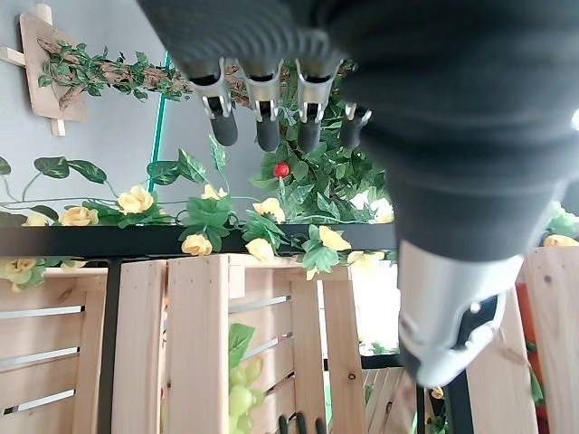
the camera and the point at (183, 23) more than 0.2 m apart? True or false?
Answer:
false
What is the depth value of the point at (62, 66)? Report lengths in m.
Answer:
1.176 m
Which would the camera see as farther away: the point at (502, 170) or the point at (515, 416)?
Answer:
the point at (515, 416)
Compare the depth of the point at (264, 37) and the point at (90, 202); which is closer to the camera?
Answer:
the point at (264, 37)
Need depth of the point at (183, 31) from the camera. Report lengths in m.
Answer:
0.067 m
How far is the point at (264, 37) from the point at (183, 23)? Report lengths in m.
Answer:
0.019 m
Distance of the point at (90, 202) relative to the point at (502, 170)? Report lengths in m.
Answer:
0.315 m
